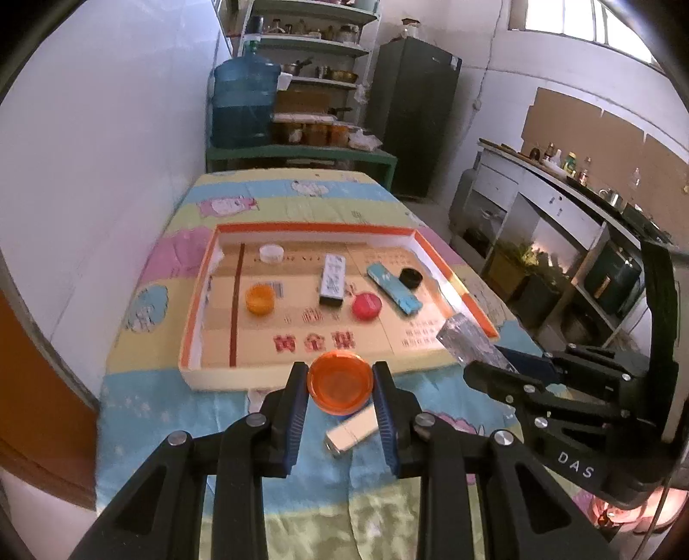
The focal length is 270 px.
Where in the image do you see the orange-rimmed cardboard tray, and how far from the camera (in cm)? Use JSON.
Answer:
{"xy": [262, 378], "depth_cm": 18.5}

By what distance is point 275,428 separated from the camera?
0.071 meters

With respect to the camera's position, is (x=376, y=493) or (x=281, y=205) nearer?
(x=376, y=493)

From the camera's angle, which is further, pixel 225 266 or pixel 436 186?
pixel 436 186

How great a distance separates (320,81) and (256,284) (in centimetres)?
205.4

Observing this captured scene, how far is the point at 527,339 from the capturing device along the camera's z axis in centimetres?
29.7

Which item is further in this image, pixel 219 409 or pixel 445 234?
pixel 445 234

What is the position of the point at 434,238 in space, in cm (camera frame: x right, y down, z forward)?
(17.8, -11.6, 47.2)

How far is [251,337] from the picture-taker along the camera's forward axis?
0.233m

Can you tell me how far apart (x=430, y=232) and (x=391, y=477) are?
44.6 cm

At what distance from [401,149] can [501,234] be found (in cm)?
116.3

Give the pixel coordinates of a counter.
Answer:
(560, 194)

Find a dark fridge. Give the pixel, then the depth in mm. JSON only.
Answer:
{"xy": [414, 116], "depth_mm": 1693}

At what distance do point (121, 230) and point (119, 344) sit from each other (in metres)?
0.135

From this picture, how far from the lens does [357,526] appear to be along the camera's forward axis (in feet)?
0.423

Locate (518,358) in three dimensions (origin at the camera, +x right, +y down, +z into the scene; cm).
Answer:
(11.9, 3.9, 14.5)

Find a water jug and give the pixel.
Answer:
(243,104)

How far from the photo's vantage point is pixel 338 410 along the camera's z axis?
0.386ft

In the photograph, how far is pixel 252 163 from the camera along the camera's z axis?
139.1 cm

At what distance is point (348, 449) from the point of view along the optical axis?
6.84 inches

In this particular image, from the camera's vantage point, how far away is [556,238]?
3.700 ft

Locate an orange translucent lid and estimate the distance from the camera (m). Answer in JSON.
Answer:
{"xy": [340, 381], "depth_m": 0.119}
